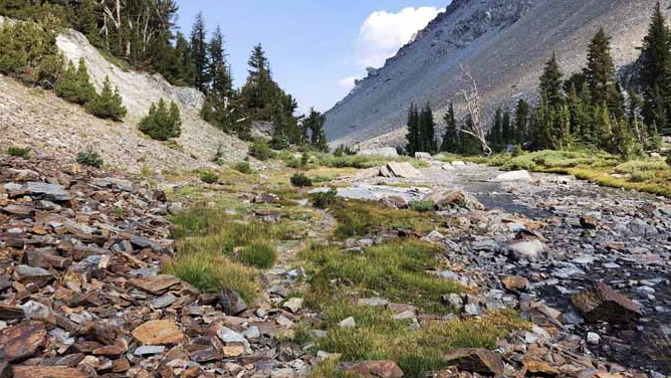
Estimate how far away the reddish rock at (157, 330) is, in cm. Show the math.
Edge pixels: (131, 333), (183, 334)
Physical span ≈ 37.9 cm
Span in pixels = √((183 − 131)² + (334 − 333)²) = 52 px
Focal length ≈ 530 px
Depth = focal length × physical span / span in pixels = 530 × 37.9 / 52 = 386.3 cm
